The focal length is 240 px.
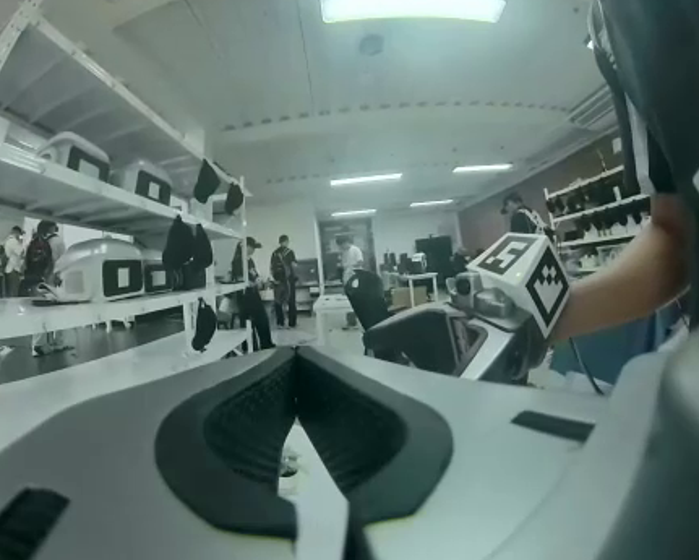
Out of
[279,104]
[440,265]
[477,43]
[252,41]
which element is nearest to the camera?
[252,41]

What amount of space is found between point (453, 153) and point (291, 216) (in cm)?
362.7

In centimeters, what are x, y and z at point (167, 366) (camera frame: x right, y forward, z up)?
(-101.1, 117.1, -55.6)

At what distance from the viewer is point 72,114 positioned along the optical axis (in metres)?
0.462

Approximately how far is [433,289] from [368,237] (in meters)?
1.980

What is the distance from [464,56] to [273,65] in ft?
6.471

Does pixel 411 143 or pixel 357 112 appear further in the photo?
pixel 411 143

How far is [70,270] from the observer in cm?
55.5

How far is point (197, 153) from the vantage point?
116.0 centimetres

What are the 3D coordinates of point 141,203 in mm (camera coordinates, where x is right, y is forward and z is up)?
(-826, 720, 282)

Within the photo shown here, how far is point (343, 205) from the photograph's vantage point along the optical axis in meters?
5.279

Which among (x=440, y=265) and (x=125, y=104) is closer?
(x=125, y=104)

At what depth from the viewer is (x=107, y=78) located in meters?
0.401

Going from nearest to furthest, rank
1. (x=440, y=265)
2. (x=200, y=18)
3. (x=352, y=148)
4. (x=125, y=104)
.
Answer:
(x=125, y=104) → (x=200, y=18) → (x=352, y=148) → (x=440, y=265)

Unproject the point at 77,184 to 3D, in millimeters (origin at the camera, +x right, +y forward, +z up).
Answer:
(-800, 403, 252)

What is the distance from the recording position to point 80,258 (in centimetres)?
57.4

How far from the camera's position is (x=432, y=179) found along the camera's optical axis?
17.472ft

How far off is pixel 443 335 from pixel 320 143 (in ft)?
12.468

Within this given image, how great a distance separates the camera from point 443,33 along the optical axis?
1.529m

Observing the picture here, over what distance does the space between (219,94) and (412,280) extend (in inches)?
214.71

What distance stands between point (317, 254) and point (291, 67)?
384.0 centimetres

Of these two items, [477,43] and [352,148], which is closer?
[477,43]

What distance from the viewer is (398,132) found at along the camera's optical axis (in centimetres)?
335.9
